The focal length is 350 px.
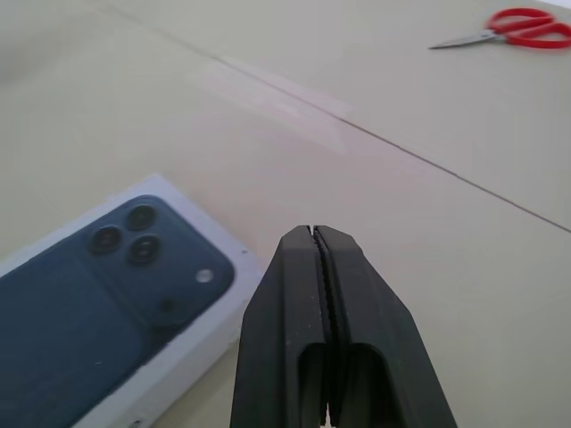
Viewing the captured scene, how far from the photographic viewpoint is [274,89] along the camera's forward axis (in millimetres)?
319

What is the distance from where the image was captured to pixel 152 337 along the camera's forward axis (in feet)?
0.441

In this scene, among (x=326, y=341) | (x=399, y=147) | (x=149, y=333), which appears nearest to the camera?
(x=326, y=341)

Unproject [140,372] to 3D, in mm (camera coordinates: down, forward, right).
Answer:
(58, 127, -51)

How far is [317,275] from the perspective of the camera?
0.073 metres

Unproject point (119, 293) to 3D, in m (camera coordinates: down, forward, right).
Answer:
(0.033, 0.144, -0.066)

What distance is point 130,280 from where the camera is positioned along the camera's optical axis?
148 millimetres

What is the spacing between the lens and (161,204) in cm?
17.5

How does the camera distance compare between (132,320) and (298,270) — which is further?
(132,320)

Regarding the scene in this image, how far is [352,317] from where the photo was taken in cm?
6.1

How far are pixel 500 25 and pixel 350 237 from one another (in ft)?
1.269

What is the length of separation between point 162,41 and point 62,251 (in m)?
0.294

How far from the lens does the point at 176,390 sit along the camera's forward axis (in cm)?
13.9

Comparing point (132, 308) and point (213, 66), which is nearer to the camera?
point (132, 308)

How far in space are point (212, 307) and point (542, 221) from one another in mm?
211

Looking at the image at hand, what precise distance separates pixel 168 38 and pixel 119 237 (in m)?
0.296

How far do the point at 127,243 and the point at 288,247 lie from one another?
10.8cm

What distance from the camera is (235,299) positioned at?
0.145m

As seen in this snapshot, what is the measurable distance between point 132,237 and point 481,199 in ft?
0.706

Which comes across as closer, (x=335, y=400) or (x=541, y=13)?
(x=335, y=400)

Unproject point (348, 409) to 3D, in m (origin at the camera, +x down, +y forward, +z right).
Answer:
(0.036, 0.063, 0.012)

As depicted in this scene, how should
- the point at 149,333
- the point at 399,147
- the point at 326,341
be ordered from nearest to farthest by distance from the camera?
the point at 326,341, the point at 149,333, the point at 399,147

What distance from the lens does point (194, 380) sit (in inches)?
5.71
